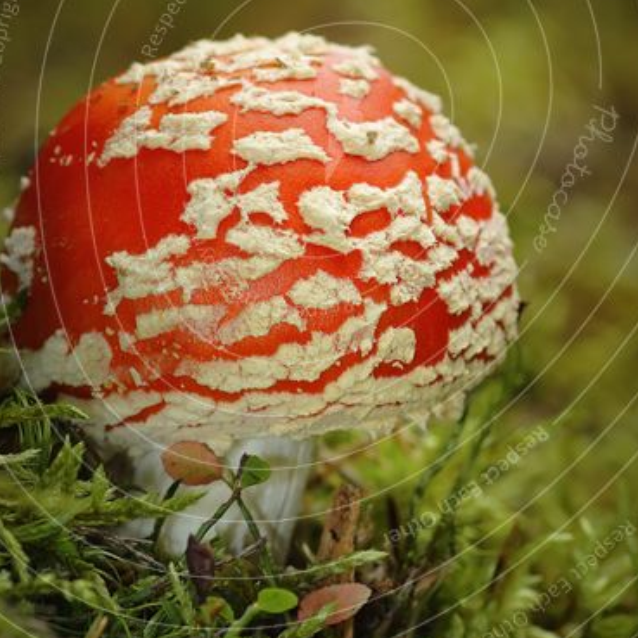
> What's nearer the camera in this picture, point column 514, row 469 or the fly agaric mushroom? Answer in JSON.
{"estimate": "fly agaric mushroom"}
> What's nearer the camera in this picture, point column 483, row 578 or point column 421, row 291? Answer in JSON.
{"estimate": "point column 421, row 291"}
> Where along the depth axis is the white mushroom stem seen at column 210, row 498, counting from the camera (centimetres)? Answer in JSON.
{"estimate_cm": 22.4}
